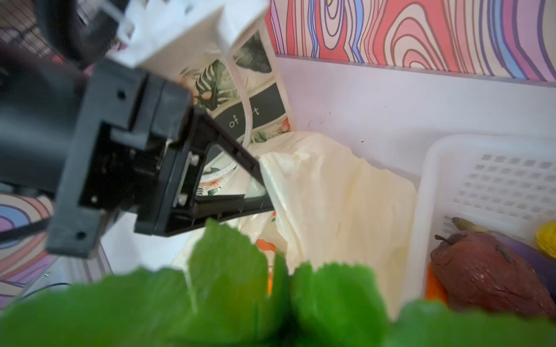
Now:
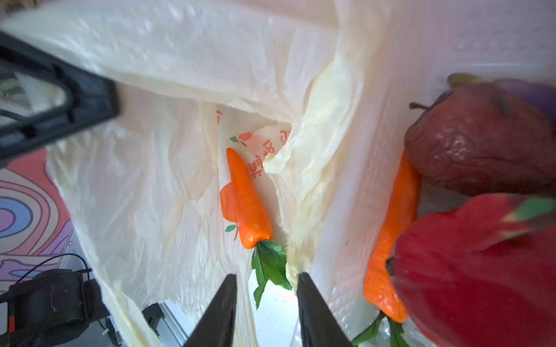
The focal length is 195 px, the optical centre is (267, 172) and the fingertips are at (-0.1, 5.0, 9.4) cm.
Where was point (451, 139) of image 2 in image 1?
[477, 273]
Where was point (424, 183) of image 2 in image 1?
[450, 298]
